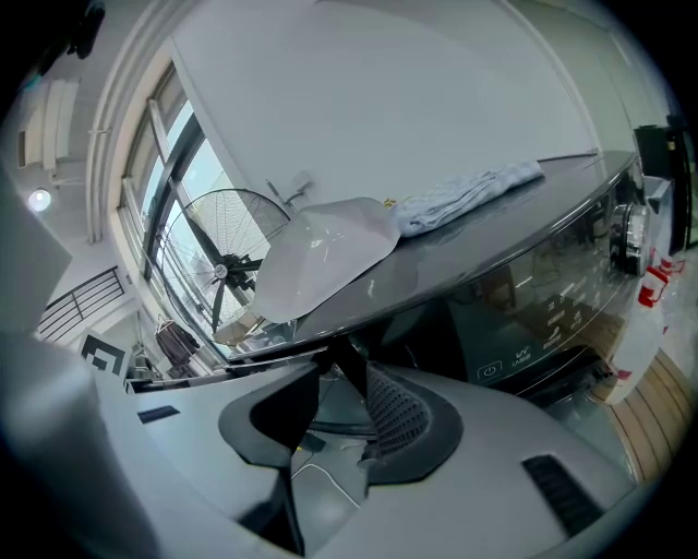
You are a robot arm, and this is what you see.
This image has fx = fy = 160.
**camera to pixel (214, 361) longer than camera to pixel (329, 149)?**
Yes

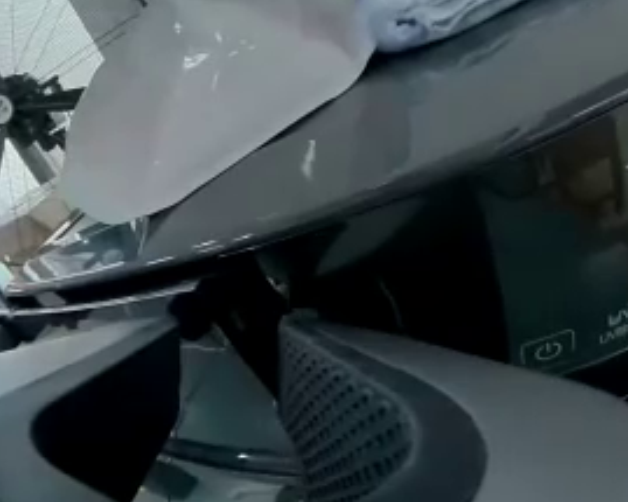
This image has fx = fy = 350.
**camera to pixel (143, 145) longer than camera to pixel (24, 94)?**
No

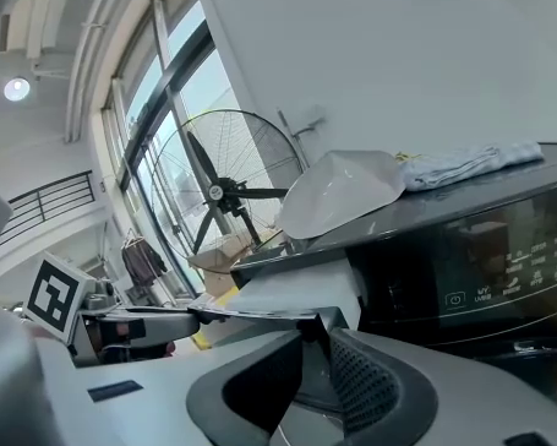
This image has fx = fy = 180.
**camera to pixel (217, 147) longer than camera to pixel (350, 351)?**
Yes

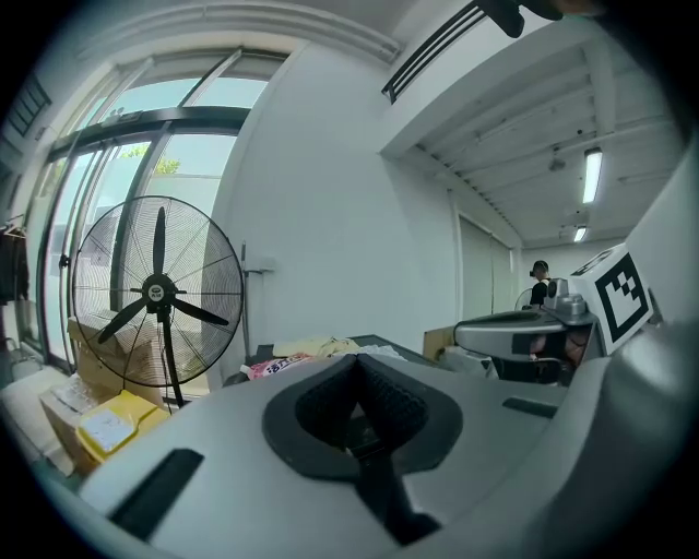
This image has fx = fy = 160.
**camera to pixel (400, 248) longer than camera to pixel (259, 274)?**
Yes

